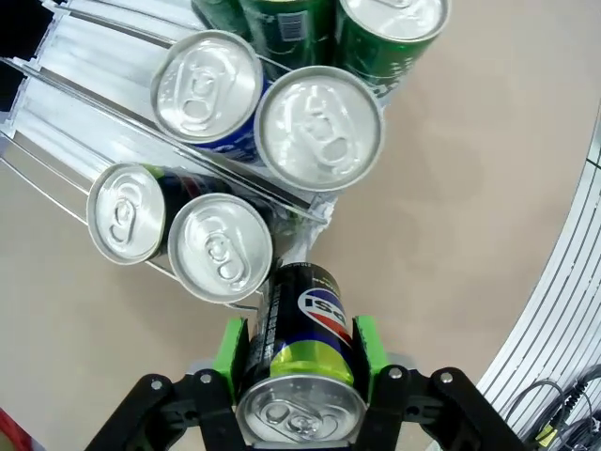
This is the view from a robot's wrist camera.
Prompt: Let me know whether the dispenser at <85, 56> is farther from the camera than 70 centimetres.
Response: No

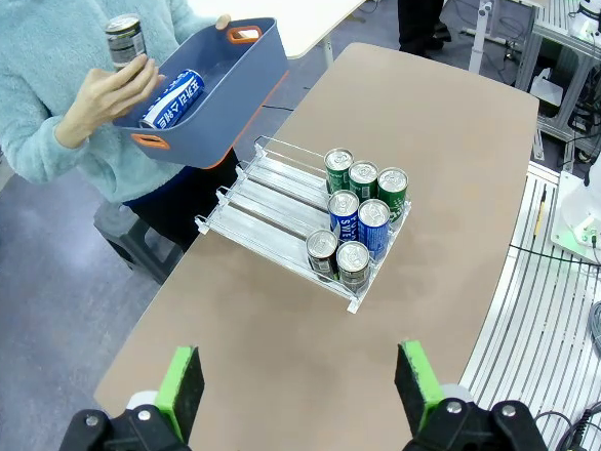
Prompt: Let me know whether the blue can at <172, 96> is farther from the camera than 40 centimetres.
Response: Yes

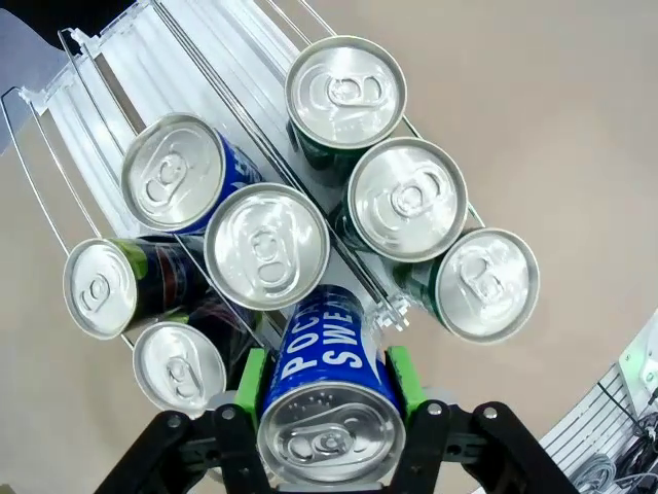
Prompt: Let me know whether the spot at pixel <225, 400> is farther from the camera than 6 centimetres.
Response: Yes

